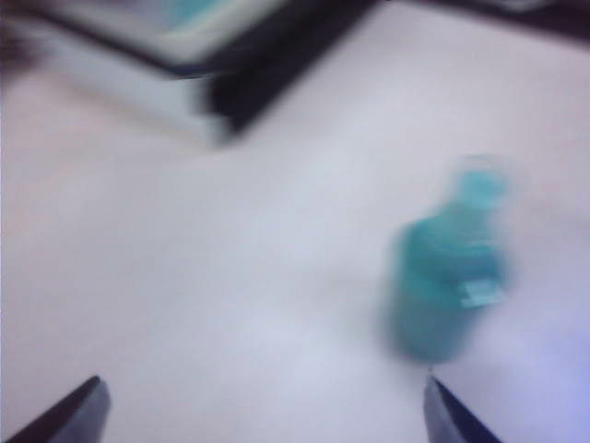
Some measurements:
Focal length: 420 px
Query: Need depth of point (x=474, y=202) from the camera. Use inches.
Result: 5.5 in
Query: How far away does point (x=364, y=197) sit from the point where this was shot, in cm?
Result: 28.3 cm
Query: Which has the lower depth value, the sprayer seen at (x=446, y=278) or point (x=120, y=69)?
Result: the sprayer seen at (x=446, y=278)
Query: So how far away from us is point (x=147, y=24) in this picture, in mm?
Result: 290 mm
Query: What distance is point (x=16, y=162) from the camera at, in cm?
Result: 31.5 cm
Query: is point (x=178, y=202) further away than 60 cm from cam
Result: no
